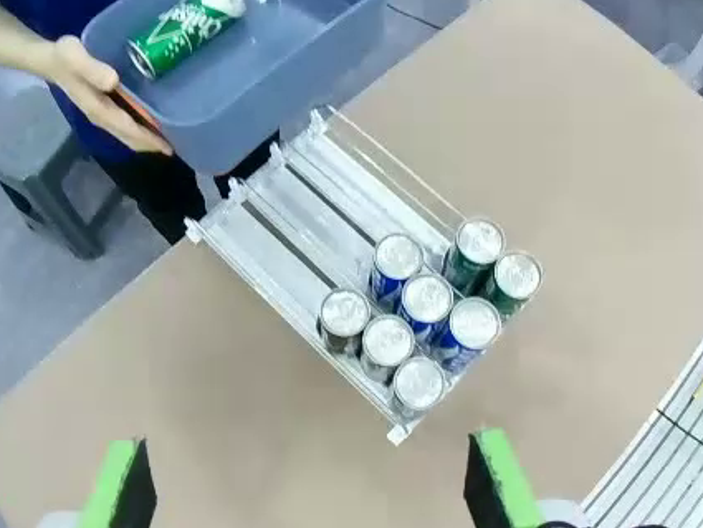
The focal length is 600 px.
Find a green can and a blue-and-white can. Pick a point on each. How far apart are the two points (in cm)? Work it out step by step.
Green can: at (515, 278), depth ≈ 58.5 cm
Blue-and-white can: at (470, 330), depth ≈ 57.1 cm
Difference in the image plane ≈ 7.1 cm
Depth difference = 58.5 - 57.1 = 1.4 cm
Straight-line distance = √(difference in the image plane² + depth difference²) = √(7.1² + 1.4²) = 7.2 cm
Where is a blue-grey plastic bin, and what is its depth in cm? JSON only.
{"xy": [277, 32], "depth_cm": 63.6}
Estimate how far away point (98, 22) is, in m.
0.526
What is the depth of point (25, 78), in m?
2.028
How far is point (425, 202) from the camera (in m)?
0.775
